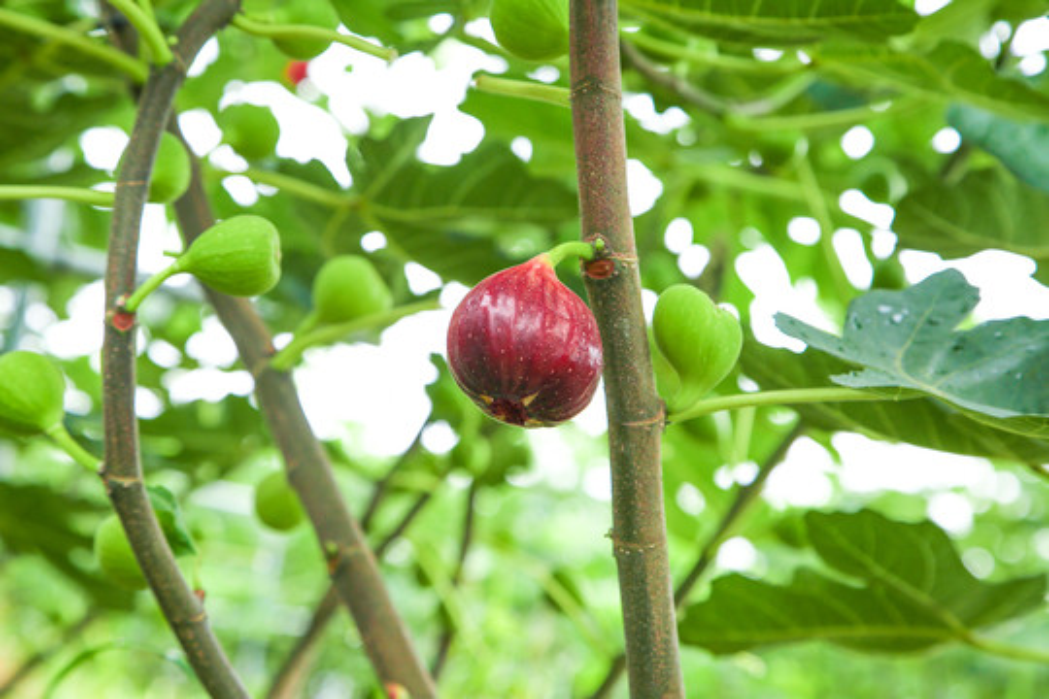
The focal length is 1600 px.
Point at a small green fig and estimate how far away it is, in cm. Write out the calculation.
Location: (694, 342)
Opposite edges: (686, 284), (702, 397)
Size in pixels = √((702 - 686)² + (397 - 284)²) = 114 px
Physical size ≈ 3.5 cm
Depth = focal length · physical size / size in pixels = 1600 · 3.5 / 114 = 49.1 cm
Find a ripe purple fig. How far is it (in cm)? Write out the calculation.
Location: (525, 346)
Opposite edges: (498, 272), (554, 424)
Size in pixels = √((554 - 498)² + (424 - 272)²) = 162 px
Physical size ≈ 4.8 cm
Depth = focal length · physical size / size in pixels = 1600 · 4.8 / 162 = 47.4 cm
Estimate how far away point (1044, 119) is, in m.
0.710
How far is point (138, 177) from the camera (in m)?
0.507
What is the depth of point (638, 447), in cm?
46.8
